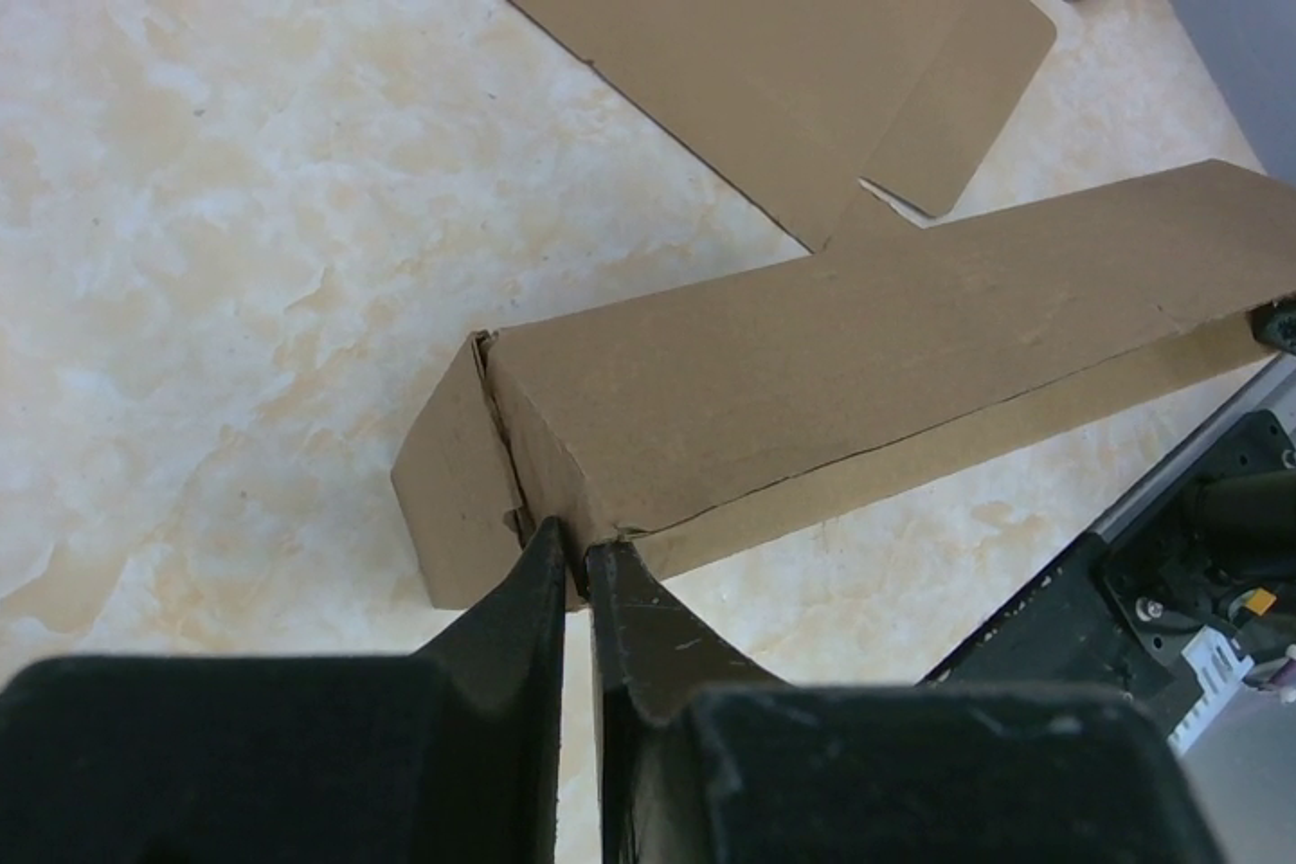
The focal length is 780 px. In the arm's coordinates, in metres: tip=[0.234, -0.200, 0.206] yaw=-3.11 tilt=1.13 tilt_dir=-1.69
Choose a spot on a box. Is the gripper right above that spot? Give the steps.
Box: at (699, 414)
Spot straight below the gripper: (442, 578)
Gap right in the picture ≈ 0.019 m
Gap up in the picture ≈ 0.021 m
Picture right, in the arm's axes = (cos(yaw), sin(yaw)) = (cos(-3.11), sin(-3.11)) = (-1.000, -0.032)
Picture up, in the arm's axes = (-sin(yaw), cos(yaw)) = (0.032, -1.000)
Move = gap right × picture right + gap up × picture up = 0.019 × (-1.000, -0.032) + 0.021 × (0.032, -1.000) = (-0.018, -0.022) m
Goal = tip + move = (0.234, -0.200) + (-0.018, -0.022) = (0.216, -0.222) m
Distance to move = √((-0.018)² + (-0.022)²) = 0.028 m
Lined up (within 0.02 m)? 0.028 ≥ 0.02, so no
